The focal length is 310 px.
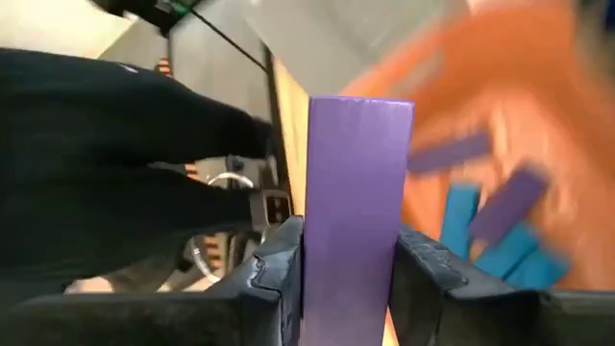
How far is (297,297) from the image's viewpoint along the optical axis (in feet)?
0.256

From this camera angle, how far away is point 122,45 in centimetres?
240.9

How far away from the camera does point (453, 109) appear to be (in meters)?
0.292

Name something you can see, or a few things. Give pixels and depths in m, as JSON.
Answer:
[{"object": "flat purple block", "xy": [355, 216], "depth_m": 0.084}]

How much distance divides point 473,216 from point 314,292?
0.822 feet

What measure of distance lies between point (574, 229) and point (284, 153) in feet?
1.050

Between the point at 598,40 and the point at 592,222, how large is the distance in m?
0.148

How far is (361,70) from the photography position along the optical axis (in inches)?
14.84

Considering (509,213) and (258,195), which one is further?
(258,195)

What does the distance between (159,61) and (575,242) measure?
2308mm

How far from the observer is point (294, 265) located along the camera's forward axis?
0.237 feet

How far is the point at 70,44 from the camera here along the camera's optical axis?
2.351 metres

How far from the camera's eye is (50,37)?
89.15 inches

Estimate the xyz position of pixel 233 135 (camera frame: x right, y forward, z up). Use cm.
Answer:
(-12.0, 47.8, 6.1)

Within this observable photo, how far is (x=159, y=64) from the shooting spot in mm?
2003

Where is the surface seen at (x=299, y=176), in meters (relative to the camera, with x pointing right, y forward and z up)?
(-0.017, 0.416, -0.002)

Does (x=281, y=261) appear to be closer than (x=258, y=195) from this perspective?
Yes

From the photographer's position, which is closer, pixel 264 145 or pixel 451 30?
pixel 451 30
